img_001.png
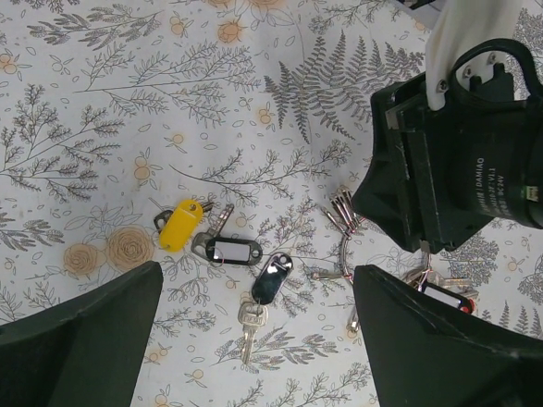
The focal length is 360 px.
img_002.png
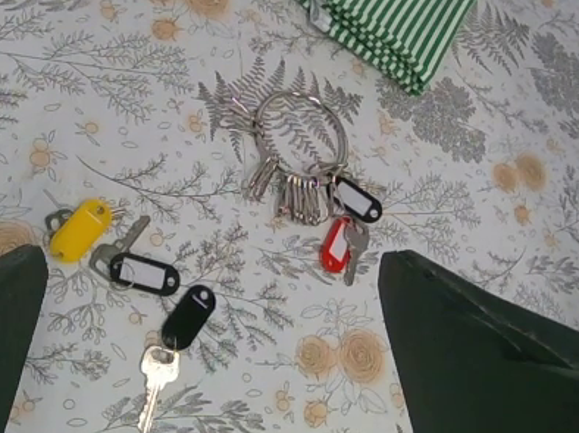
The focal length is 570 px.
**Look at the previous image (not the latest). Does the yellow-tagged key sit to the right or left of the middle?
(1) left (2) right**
1

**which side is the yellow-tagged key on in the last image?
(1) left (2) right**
1

